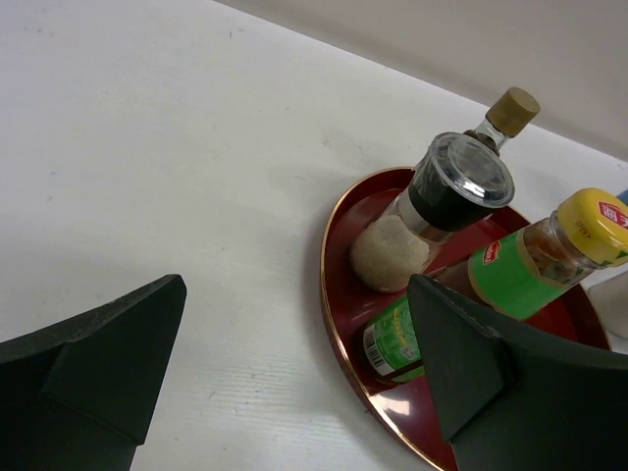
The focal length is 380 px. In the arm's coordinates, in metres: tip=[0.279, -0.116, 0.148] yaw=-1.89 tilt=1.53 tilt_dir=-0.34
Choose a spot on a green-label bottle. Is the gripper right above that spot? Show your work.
Green-label bottle: pixel (510, 276)
Spot straight below the gripper: (223, 381)
Gap right in the image ≈ 0.100 m
Gap up in the image ≈ 0.016 m
Image right, in the arm's axes = (cos(yaw), sin(yaw)) = (cos(-1.89), sin(-1.89)) = (-0.314, -0.949)
Image up, in the arm's axes = (-sin(yaw), cos(yaw)) = (0.949, -0.314)
Move = gap right * image right + gap up * image up = 0.100 * (-0.314, -0.949) + 0.016 * (0.949, -0.314) = (-0.016, -0.100) m
Goal = tip + move = (0.279, -0.116) + (-0.016, -0.100) = (0.263, -0.216) m
Distance to move = sqrt((-0.016)^2 + (-0.100)^2) = 0.101 m
Lined up (within 0.02 m)? 0.101 >= 0.02, so no
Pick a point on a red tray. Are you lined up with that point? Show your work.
Red tray: pixel (336, 295)
Spot straight below the gripper: (223, 381)
Gap right in the image ≈ 0.081 m
Gap up in the image ≈ 0.075 m
Image right, in the arm's axes = (cos(yaw), sin(yaw)) = (cos(-1.89), sin(-1.89)) = (-0.314, -0.949)
Image up, in the arm's axes = (-sin(yaw), cos(yaw)) = (0.949, -0.314)
Move = gap right * image right + gap up * image up = 0.081 * (-0.314, -0.949) + 0.075 * (0.949, -0.314) = (0.046, -0.100) m
Goal = tip + move = (0.279, -0.116) + (0.046, -0.100) = (0.325, -0.216) m
Distance to move = sqrt(0.046^2 + (-0.100)^2) = 0.110 m
Lined up (within 0.02 m)? 0.110 >= 0.02, so no
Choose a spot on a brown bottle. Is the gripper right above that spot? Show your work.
Brown bottle: pixel (505, 112)
Spot straight below the gripper: (223, 381)
Gap right in the image ≈ 0.156 m
Gap up in the image ≈ 0.168 m
Image right, in the arm's axes = (cos(yaw), sin(yaw)) = (cos(-1.89), sin(-1.89)) = (-0.314, -0.949)
Image up, in the arm's axes = (-sin(yaw), cos(yaw)) = (0.949, -0.314)
Move = gap right * image right + gap up * image up = 0.156 * (-0.314, -0.949) + 0.168 * (0.949, -0.314) = (0.110, -0.201) m
Goal = tip + move = (0.279, -0.116) + (0.110, -0.201) = (0.389, -0.317) m
Distance to move = sqrt(0.110^2 + (-0.201)^2) = 0.229 m
Lined up (within 0.02 m)? 0.229 >= 0.02, so no
